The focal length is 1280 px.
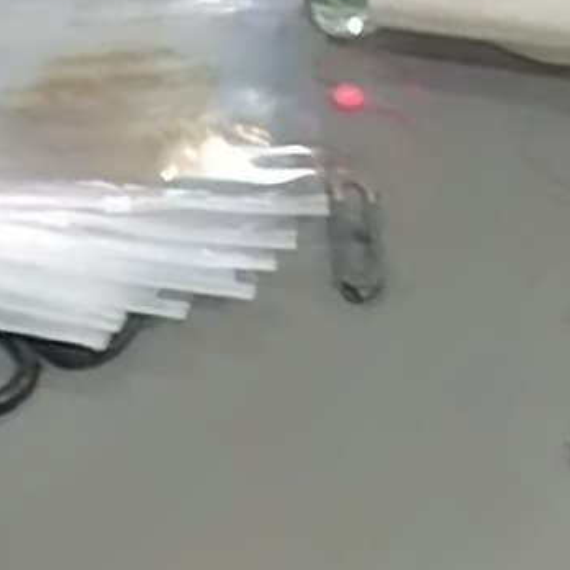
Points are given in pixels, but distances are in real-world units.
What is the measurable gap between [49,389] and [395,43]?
28.9cm

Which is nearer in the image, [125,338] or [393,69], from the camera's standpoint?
[125,338]

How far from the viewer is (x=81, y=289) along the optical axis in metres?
0.535

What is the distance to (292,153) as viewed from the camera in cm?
61.2

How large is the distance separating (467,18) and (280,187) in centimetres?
13.7

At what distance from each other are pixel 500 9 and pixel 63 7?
23.4cm

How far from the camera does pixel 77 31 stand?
26.42 inches

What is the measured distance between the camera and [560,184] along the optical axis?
614 millimetres

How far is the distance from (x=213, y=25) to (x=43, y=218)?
0.535 feet

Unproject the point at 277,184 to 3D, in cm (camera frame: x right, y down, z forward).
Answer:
(-0.3, -4.7, 59.5)

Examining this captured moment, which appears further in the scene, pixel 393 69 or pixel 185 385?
pixel 393 69

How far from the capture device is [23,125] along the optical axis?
0.622m

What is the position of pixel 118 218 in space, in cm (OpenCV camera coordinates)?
(-7.5, -3.0, 57.1)

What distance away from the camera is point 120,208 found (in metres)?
0.577

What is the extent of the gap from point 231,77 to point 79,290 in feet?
0.527

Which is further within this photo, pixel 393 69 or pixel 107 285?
pixel 393 69

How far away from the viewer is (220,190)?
23.36 inches

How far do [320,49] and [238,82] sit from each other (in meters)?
0.056

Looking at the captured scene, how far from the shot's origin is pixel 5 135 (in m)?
0.615

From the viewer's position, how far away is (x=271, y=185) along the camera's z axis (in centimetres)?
59.4

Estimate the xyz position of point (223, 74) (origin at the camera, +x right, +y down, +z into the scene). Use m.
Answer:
(-0.031, -0.107, 0.641)
